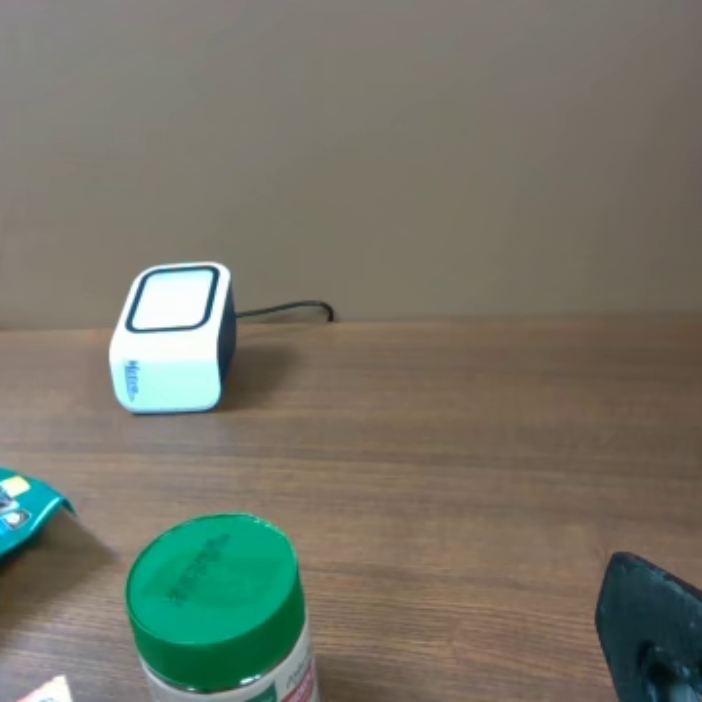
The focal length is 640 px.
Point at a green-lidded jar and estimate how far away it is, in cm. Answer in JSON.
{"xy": [217, 605], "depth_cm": 22.1}
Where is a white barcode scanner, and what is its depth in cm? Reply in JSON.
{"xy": [172, 336], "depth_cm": 50.1}
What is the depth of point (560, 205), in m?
0.550
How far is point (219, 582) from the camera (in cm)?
23.1
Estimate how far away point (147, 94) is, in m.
0.575
